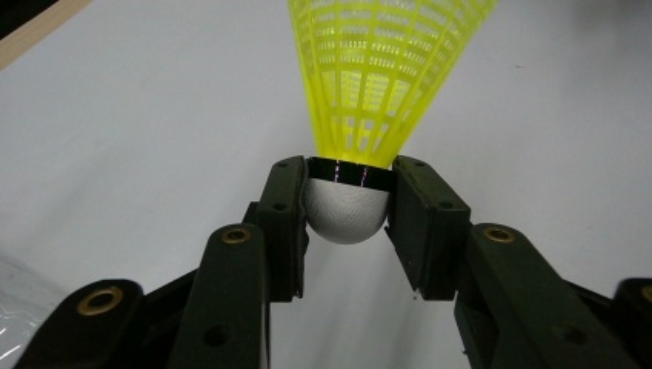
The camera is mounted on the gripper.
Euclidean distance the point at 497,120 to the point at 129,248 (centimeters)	21
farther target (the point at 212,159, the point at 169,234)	point at 212,159
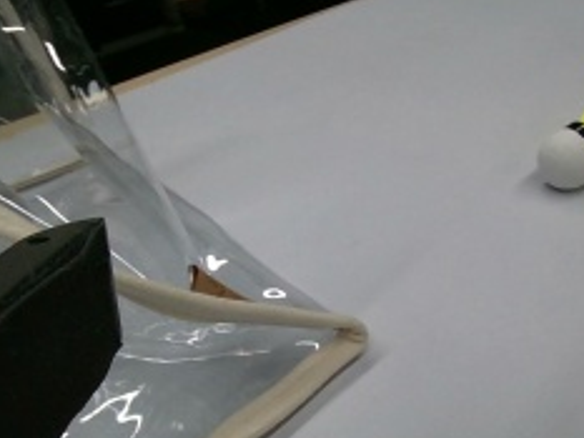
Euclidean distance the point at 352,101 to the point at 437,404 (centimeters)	25
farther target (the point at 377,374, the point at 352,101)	point at 352,101
